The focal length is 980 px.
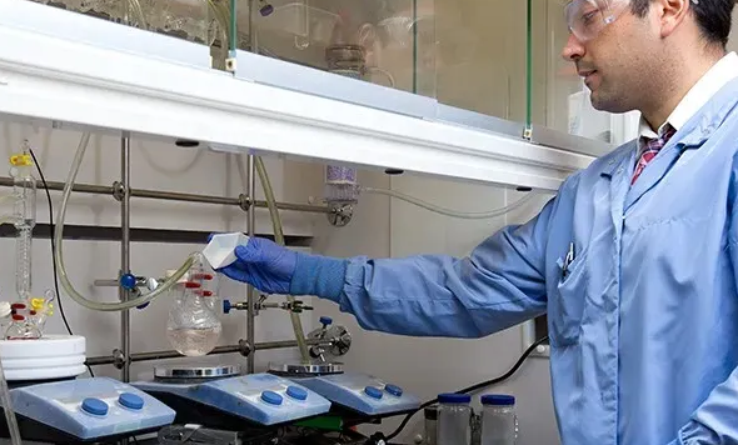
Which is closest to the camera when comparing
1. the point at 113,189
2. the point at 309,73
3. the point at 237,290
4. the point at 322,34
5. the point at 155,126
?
the point at 155,126

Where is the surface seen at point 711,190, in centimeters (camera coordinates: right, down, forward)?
(46, -4, 135)

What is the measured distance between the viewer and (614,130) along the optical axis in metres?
2.09

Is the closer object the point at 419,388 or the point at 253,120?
the point at 253,120

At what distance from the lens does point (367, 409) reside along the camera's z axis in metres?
1.80

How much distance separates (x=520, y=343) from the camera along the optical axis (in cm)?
224

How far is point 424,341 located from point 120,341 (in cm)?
74

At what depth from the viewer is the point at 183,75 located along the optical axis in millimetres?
1019

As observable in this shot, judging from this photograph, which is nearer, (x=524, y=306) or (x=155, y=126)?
(x=155, y=126)

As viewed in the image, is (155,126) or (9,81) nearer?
(9,81)

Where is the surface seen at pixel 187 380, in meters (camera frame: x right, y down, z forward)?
(-0.32, 0.27, 1.68)

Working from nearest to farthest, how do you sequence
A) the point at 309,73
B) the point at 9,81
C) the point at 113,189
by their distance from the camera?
the point at 9,81
the point at 309,73
the point at 113,189

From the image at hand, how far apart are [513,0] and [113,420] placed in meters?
1.05

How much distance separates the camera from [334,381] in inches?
73.0

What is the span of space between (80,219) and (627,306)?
1.11 meters

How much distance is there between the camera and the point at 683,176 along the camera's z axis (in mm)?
1386

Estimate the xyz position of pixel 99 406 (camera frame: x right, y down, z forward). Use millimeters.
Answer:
(-371, 254, 1324)

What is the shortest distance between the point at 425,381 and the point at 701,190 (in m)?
1.14

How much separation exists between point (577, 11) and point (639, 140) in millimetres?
222

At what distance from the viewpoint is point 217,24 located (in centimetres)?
118

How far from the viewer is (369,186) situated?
244 cm

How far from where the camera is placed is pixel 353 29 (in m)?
1.61

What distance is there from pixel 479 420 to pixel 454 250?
416mm
